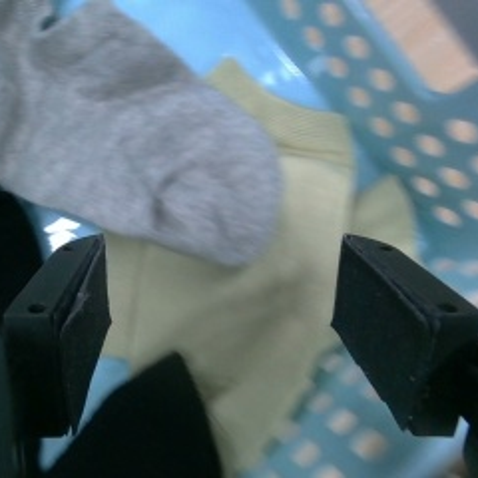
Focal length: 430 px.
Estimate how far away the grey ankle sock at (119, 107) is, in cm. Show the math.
True size ≈ 7.8 cm
Endpoints: (77, 216), (148, 32)
Size in the image = √((148 − 77)² + (216 − 32)²) = 197 px
Depth = focal length × true size / size in the image = 430 × 7.8 / 197 = 17.0 cm
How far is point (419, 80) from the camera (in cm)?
14.5
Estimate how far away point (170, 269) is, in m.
0.173
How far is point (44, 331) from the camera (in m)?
0.067
